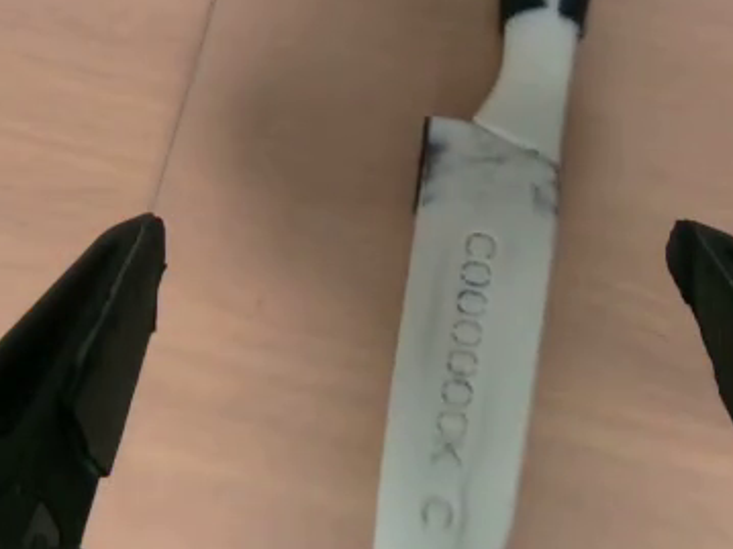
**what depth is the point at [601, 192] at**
Maybe 23.0 cm.

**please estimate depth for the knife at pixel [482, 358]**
Estimated at 20.7 cm.

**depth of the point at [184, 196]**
It's roughly 22.9 cm from the lens.

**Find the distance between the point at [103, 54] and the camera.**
It's roughly 23.8 cm from the lens.

